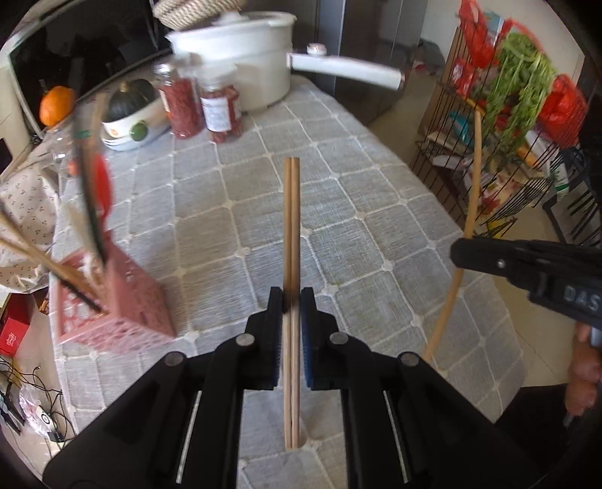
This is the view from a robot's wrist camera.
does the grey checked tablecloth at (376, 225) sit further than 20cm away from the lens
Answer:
Yes.
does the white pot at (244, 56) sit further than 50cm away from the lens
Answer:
No.
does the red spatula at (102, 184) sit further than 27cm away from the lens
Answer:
No.
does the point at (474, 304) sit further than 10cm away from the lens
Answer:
Yes.
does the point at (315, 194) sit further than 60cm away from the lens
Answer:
No.
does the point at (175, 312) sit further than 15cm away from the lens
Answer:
Yes.
